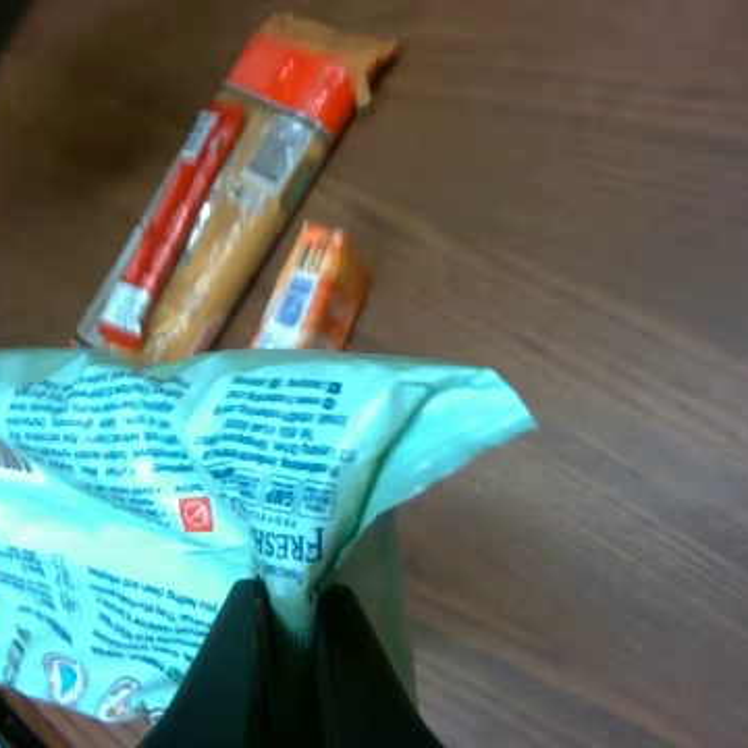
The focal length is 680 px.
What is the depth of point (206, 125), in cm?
39.9
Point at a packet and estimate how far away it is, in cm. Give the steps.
Position in the image: (294, 94)
Endpoints: (181, 154), (285, 222)
Span in the image = √((285 - 181)² + (222 - 154)²) = 124 px
True span ≈ 7.4 cm
Distance from the camera = focal length · true span / span in the image = 680 · 7.4 / 124 = 40.6 cm
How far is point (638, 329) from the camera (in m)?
0.321
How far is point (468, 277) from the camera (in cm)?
35.8
